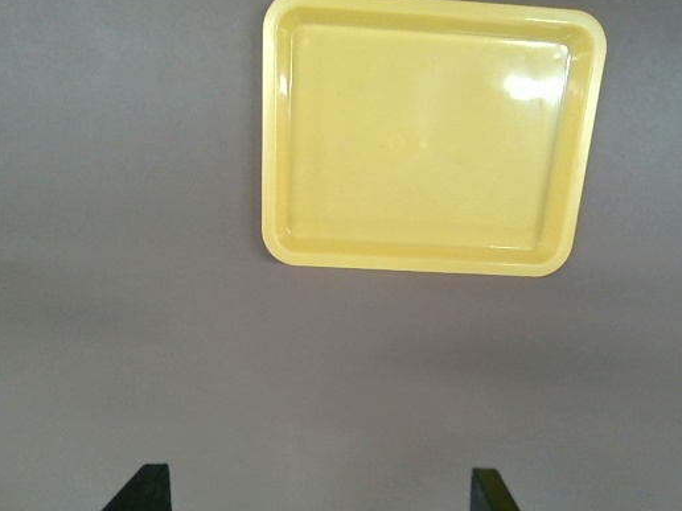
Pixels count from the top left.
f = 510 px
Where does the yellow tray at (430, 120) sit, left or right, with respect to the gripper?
right
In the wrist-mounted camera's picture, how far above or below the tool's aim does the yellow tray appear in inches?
7.6 in up
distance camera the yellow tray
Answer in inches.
about 21.1 in
